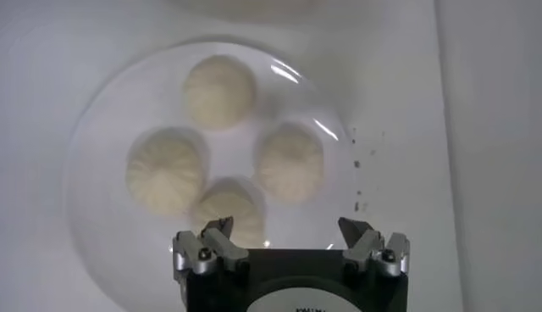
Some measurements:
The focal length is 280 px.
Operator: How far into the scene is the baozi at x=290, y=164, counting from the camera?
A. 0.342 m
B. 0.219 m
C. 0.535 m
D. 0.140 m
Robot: A.
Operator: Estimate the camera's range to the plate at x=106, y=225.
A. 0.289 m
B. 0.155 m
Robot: A.
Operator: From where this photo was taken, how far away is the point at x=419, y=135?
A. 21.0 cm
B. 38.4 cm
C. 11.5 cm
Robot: B.
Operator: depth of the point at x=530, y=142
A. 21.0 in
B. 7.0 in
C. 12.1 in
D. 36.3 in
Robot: C.
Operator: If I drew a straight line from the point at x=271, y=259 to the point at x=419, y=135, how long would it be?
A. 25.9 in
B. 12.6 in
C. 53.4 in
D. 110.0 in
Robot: B.
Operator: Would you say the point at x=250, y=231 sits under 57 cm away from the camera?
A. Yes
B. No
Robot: A.
